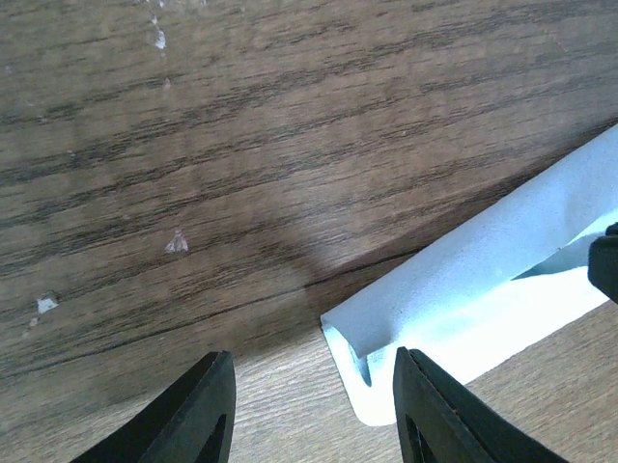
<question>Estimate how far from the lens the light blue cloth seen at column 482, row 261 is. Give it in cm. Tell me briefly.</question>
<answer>Looks like 10.9 cm.</answer>
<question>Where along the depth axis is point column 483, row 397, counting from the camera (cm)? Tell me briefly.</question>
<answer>Maybe 14.2 cm.</answer>
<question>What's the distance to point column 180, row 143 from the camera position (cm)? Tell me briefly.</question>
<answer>9.1 cm or so.</answer>
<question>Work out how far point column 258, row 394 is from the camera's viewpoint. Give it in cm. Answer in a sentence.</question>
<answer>It's about 11.3 cm away.</answer>
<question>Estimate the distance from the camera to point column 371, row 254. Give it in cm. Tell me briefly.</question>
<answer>Around 11.3 cm.</answer>
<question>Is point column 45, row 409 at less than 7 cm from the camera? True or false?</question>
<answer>false</answer>
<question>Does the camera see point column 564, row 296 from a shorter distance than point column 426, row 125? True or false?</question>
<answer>false</answer>
